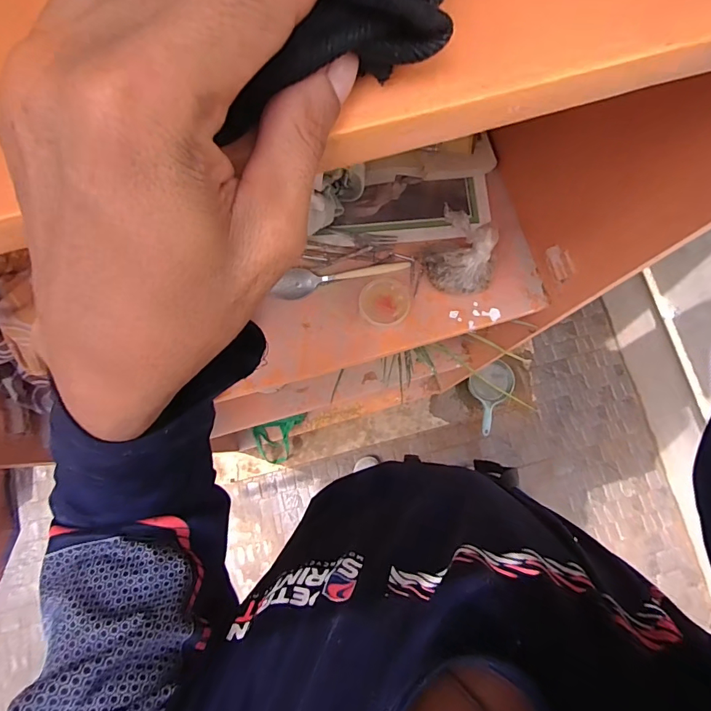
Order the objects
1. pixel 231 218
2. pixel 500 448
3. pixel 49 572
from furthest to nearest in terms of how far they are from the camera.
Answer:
pixel 500 448, pixel 49 572, pixel 231 218

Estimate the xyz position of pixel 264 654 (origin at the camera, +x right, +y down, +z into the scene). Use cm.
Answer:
(-4.8, 15.9, 23.4)

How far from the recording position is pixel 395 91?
0.147 m

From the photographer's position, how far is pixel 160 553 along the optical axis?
27.4cm

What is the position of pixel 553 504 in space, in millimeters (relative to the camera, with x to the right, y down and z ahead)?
(634, 477, 1409)

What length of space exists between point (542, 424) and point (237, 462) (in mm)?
1000

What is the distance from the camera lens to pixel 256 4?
0.320ft

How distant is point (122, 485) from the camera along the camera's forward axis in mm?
221

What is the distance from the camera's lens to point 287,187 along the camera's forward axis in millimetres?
127

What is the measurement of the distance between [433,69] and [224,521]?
1.043 feet

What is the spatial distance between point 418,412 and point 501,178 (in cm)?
98.0

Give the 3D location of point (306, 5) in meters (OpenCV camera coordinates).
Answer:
(-0.012, -0.085, 0.106)

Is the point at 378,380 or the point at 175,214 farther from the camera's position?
the point at 378,380

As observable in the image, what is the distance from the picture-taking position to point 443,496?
39.1 cm

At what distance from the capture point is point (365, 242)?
58.6 cm

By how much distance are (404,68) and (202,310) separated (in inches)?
4.14

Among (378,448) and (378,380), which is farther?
(378,448)

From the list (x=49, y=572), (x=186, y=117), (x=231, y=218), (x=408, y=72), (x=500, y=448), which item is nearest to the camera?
(x=186, y=117)

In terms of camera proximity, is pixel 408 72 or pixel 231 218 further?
pixel 408 72

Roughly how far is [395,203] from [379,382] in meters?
0.475

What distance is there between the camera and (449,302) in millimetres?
569

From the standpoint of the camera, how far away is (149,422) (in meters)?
0.160

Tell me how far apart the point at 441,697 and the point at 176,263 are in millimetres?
199
